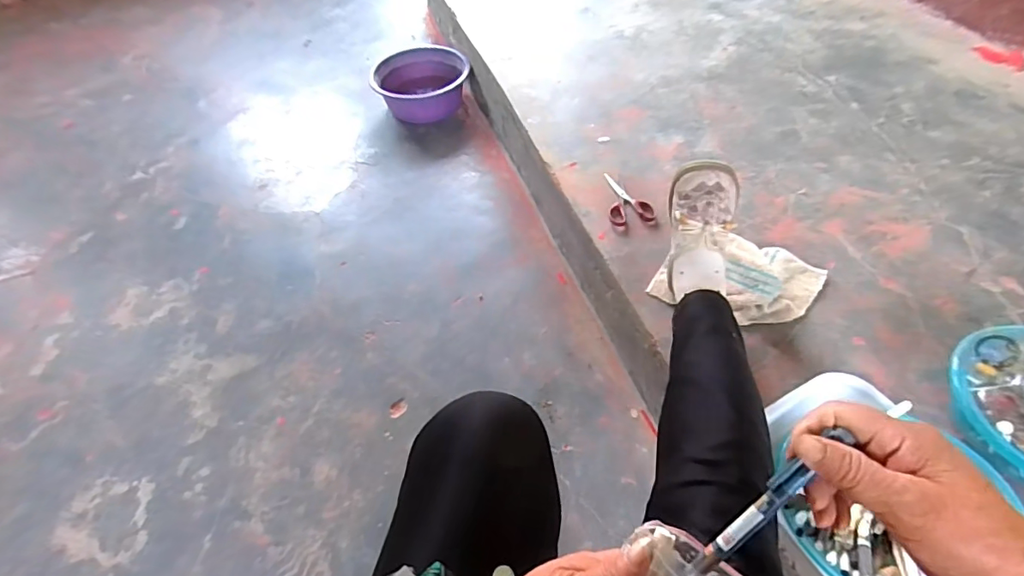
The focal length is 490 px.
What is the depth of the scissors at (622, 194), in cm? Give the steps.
Edge pixels: (614, 179), (614, 226)
True size across the line of sight ≈ 9.1 cm
Apparent size = 226 - 179 = 47 px
Depth = focal length × true size / apparent size = 490 × 9.1 / 47 = 94.9 cm
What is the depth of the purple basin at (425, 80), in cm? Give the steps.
Edge pixels: (369, 76), (467, 75)
True size across the line of sight ≈ 29.2 cm
Apparent size = √((467 - 369)² + (76 - 75)²) = 98 px
Depth = focal length × true size / apparent size = 490 × 29.2 / 98 = 146.0 cm
